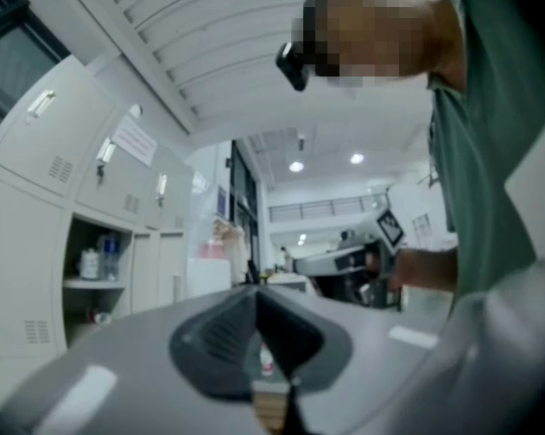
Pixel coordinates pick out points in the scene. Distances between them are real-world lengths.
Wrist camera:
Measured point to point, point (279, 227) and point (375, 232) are 6.185 meters apart.
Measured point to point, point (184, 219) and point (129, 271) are 0.421 meters apart.
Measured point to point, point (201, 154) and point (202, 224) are 1.182 meters apart.
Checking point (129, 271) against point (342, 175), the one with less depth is point (129, 271).
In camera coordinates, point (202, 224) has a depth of 1.108 meters.
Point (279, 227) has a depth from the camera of 6.384 meters.
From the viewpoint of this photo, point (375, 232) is 0.212 meters away.
